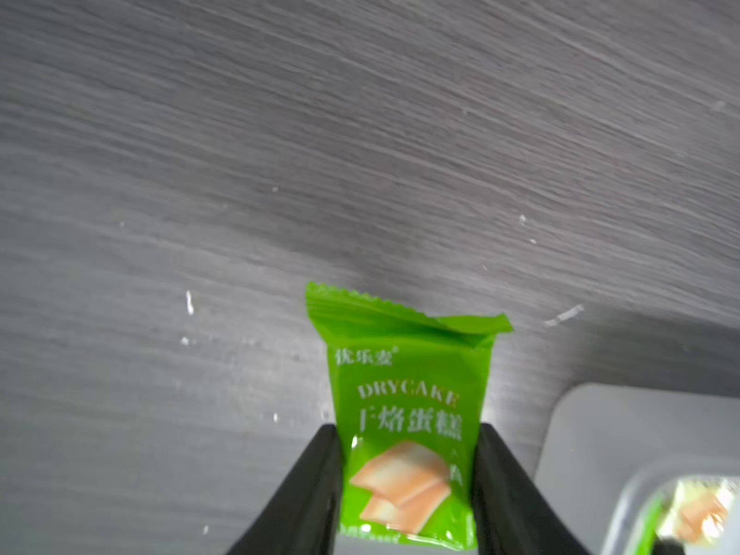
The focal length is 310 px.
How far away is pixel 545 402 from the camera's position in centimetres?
16.9

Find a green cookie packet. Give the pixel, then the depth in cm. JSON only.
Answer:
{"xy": [403, 374], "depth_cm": 7.9}

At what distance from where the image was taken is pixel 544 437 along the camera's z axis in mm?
174

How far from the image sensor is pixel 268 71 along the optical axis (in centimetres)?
13.0

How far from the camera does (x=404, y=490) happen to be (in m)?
0.080

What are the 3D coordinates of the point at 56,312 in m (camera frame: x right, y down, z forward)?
(-0.136, 0.014, 0.148)

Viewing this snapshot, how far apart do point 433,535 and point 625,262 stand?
0.511 ft

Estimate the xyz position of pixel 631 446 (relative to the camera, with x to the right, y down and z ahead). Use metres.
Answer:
(0.115, 0.069, 0.128)

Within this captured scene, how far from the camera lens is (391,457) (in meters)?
0.080

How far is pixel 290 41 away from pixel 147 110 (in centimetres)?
6.3

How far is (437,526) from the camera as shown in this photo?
8.0cm

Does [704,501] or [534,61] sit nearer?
[534,61]

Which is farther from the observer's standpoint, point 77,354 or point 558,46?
point 77,354

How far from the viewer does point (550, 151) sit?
13.9cm

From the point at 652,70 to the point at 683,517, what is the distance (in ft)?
0.722

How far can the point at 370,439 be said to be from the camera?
81 mm
